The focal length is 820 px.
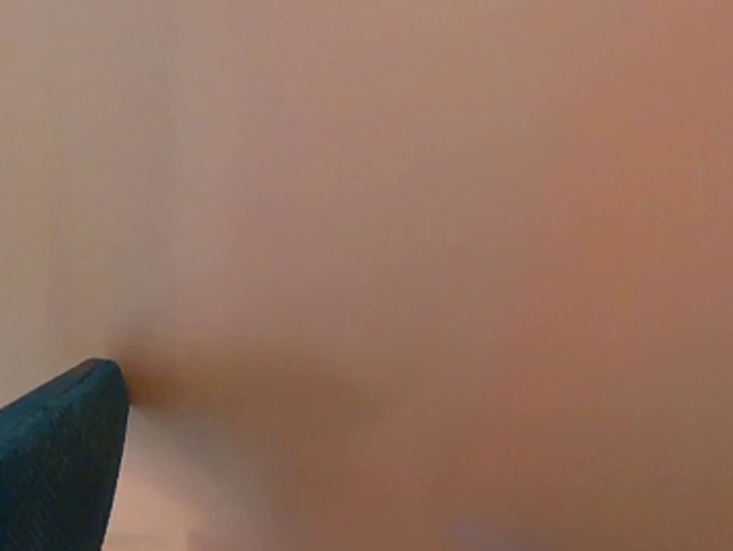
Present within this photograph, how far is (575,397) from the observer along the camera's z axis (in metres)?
0.153

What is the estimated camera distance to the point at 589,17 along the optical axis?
0.492 ft

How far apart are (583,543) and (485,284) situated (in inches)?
2.01

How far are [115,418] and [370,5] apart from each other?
0.088 meters

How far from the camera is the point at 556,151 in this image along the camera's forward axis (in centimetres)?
15.3

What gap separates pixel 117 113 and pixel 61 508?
76 mm

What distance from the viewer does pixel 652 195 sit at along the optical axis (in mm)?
153

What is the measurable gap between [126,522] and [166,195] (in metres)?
0.072

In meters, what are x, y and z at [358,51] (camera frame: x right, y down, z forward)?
(-0.002, -0.042, 0.153)

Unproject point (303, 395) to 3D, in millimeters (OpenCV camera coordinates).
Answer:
(-12, 24, 160)

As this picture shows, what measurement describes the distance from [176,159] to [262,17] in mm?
31

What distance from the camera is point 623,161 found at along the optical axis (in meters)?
0.153

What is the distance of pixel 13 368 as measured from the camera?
16.6cm

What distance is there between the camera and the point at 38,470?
0.107m

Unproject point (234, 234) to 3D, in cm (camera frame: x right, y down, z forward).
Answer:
(-2.5, -0.8, 15.7)

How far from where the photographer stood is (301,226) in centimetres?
15.5

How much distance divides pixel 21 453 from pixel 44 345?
66mm

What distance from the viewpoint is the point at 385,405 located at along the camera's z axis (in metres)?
0.159
